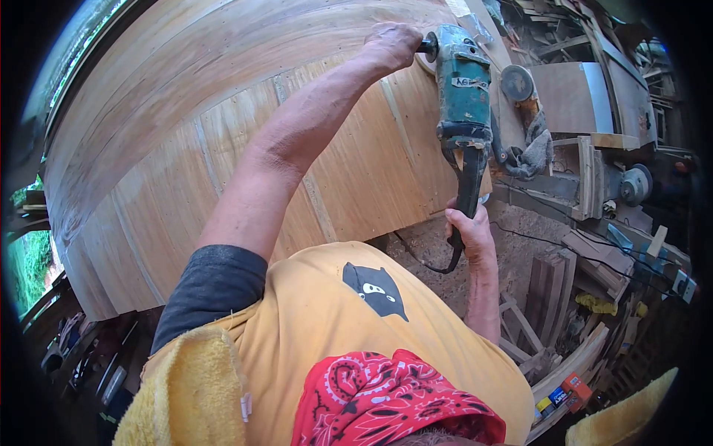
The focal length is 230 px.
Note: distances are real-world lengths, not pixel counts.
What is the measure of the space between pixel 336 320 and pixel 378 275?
13.0 cm

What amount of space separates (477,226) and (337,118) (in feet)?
0.971

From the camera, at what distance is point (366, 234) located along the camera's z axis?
0.504 meters

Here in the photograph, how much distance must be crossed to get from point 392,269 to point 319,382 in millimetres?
235

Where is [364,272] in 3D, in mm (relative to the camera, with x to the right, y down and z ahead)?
(8, 65, 301)

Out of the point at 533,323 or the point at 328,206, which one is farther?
the point at 533,323

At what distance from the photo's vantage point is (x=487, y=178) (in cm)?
48.9

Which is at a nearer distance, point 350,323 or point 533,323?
point 350,323

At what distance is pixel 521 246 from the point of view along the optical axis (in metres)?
1.491

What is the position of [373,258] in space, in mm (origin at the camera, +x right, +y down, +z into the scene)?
(25, 54, 356)

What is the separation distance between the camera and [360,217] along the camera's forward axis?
49.1 centimetres

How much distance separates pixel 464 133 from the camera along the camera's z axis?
1.114ft

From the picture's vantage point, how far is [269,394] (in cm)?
11.2

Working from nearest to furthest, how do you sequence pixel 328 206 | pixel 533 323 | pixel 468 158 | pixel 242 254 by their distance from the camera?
pixel 242 254, pixel 468 158, pixel 328 206, pixel 533 323

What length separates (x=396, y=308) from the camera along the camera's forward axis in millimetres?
234

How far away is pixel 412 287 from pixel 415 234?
1180 millimetres

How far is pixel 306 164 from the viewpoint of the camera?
0.903ft

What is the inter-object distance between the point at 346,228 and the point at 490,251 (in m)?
0.300

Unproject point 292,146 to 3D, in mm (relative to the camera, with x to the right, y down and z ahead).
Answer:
(-74, -87, 240)

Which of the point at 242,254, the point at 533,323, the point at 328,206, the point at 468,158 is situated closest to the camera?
the point at 242,254

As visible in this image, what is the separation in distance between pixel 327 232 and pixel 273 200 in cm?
28.4

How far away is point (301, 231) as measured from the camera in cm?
48.7
